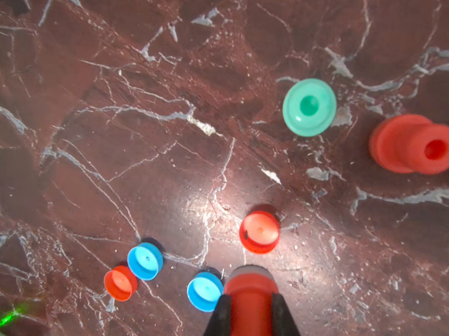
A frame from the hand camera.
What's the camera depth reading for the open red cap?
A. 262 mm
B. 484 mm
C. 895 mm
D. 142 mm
D
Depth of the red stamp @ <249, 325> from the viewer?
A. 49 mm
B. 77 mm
B
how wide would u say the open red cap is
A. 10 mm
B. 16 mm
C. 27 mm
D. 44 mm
C
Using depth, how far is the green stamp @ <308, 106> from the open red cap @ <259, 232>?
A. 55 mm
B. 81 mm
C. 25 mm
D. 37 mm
B
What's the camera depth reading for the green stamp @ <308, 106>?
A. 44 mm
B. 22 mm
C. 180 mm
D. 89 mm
D
